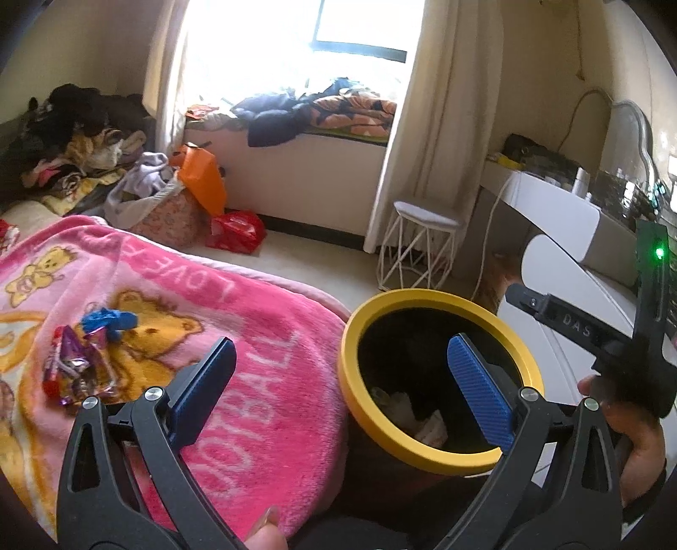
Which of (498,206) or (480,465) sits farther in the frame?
(498,206)

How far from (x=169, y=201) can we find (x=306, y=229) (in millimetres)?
852

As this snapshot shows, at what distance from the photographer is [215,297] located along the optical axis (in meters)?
0.325

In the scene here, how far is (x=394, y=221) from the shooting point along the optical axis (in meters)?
1.190

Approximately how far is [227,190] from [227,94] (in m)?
0.896

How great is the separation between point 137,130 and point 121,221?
2.366 feet

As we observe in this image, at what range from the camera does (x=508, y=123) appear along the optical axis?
101.4 centimetres

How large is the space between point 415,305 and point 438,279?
1.018 metres

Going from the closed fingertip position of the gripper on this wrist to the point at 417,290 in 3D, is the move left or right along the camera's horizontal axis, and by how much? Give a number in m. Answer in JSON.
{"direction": "right", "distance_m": 0.118}

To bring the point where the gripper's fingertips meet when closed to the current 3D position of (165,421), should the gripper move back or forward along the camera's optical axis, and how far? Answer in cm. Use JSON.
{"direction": "back", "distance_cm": 7.4}

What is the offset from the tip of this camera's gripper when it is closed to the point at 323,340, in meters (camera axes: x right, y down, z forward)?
(-0.018, 0.052, 0.178)

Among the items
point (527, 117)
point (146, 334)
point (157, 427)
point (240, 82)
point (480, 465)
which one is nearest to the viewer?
point (157, 427)

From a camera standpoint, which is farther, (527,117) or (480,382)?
(527,117)

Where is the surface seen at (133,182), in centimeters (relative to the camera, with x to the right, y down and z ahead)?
(-108.7, -46.2, 100.5)

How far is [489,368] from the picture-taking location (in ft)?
0.269

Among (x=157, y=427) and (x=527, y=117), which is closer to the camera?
(x=157, y=427)

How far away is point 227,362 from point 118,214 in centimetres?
146.0

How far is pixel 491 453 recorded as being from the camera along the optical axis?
0.531 feet

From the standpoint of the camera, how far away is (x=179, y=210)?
46.87 inches

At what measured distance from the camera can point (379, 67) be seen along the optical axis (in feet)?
5.188

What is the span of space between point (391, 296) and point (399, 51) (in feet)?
6.929

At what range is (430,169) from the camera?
1.203 metres

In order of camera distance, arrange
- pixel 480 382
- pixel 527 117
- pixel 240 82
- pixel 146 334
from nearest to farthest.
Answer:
pixel 480 382, pixel 146 334, pixel 527 117, pixel 240 82

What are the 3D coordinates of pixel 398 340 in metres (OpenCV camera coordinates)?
(0.091, 0.108, 0.379)

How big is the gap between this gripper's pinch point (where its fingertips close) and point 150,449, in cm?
10.2

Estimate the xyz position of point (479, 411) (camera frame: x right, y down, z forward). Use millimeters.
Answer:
(52, 53, 76)

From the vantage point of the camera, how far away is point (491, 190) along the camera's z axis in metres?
1.014
